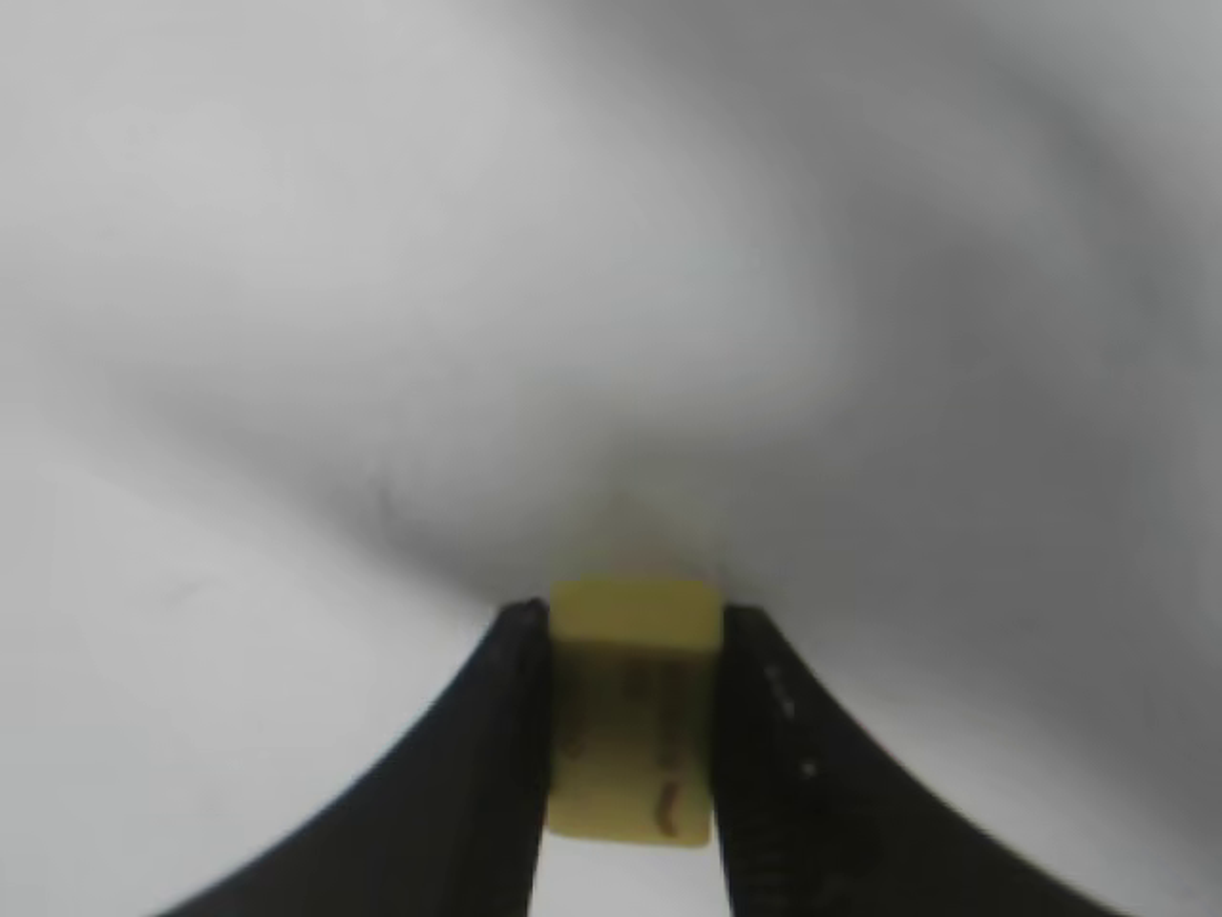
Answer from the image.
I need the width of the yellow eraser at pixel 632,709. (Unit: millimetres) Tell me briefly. The yellow eraser at pixel 632,709 measures 19 millimetres across.
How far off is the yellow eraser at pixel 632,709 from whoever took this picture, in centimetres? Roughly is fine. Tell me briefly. The yellow eraser at pixel 632,709 appears at a camera distance of 11 centimetres.
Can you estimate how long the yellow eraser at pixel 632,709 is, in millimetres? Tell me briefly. The overall length of the yellow eraser at pixel 632,709 works out to 33 millimetres.
